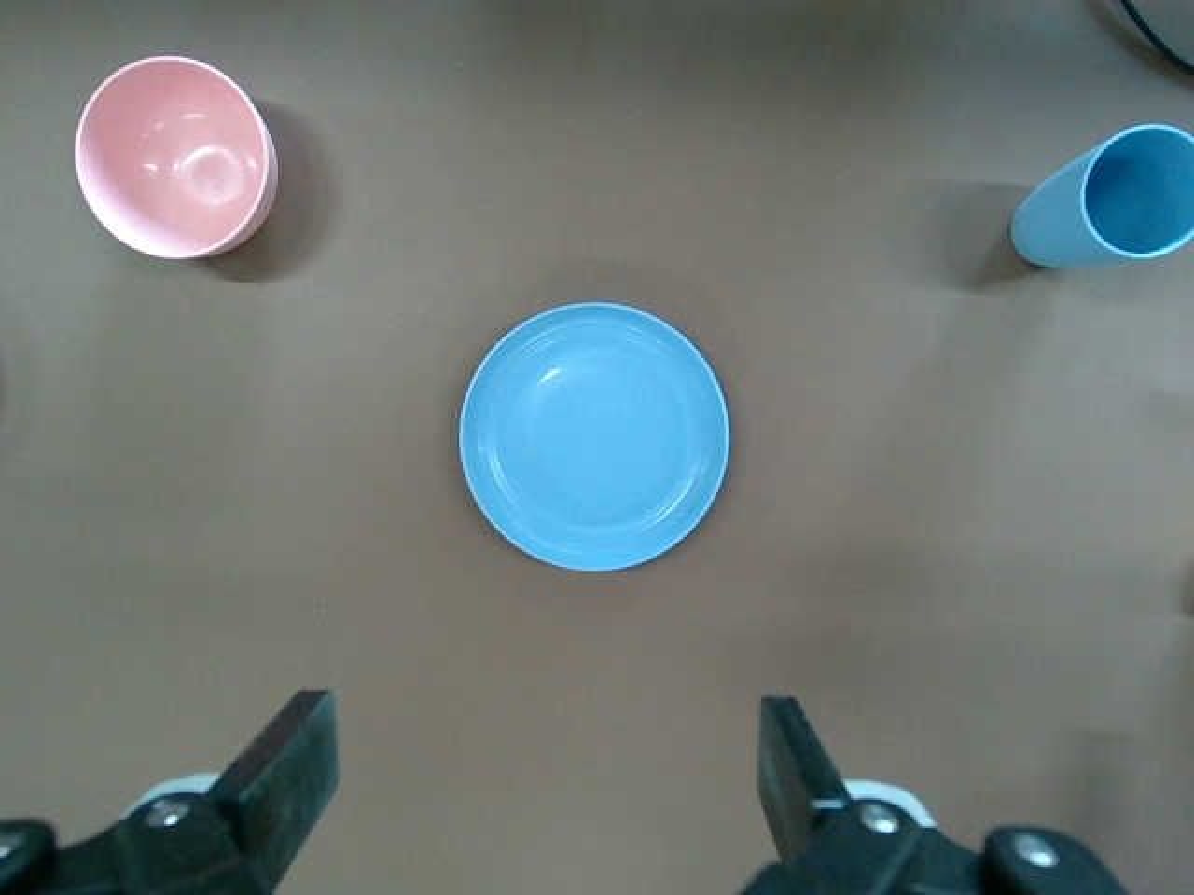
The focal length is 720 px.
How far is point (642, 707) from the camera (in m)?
0.577
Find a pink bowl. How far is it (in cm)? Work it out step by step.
Location: (174, 155)
Endpoints: (176, 56), (176, 258)
Span in the image = 258 - 56 = 202 px
Physical span ~ 13.9 cm
Depth = focal length * physical span / span in the image = 720 * 13.9 / 202 = 49.5 cm
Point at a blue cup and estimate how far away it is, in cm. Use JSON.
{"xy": [1110, 196], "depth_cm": 50.6}
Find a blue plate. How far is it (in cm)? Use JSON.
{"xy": [594, 437], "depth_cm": 55.5}
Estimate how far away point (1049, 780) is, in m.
0.572
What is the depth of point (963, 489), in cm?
55.4
